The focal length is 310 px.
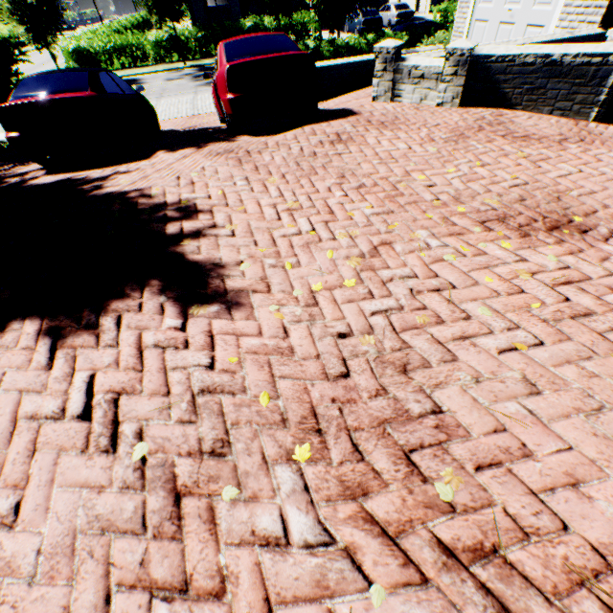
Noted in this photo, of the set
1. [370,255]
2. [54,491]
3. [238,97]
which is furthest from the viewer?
[238,97]

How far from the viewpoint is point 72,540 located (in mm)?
1534

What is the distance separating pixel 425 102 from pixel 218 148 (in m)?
4.04

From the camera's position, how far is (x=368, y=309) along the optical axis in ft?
7.94

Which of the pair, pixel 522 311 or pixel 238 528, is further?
pixel 522 311

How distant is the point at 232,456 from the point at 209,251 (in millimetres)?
2087

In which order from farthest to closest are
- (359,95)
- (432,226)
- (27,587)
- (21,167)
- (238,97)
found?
(359,95) → (21,167) → (238,97) → (432,226) → (27,587)

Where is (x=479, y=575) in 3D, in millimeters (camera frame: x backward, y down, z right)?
(-1351, 1184, 762)

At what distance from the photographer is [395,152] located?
4.48 m

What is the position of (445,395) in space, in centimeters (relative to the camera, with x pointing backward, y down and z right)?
(-191, 55, 87)

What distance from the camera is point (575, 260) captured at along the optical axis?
2699 mm

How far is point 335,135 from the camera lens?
521 centimetres

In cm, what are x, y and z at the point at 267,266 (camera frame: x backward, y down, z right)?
(-291, -38, -37)

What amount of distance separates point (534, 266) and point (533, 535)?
2086mm

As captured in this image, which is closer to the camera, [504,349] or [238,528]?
[238,528]

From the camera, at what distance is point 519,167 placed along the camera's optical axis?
12.8 feet

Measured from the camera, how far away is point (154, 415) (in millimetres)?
1960

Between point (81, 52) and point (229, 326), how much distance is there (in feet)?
100

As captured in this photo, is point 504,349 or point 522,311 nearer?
point 504,349

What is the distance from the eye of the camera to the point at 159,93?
1648cm

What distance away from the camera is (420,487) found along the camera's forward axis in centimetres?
158

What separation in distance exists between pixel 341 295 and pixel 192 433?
4.87 ft

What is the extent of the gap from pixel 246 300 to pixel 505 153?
4112mm
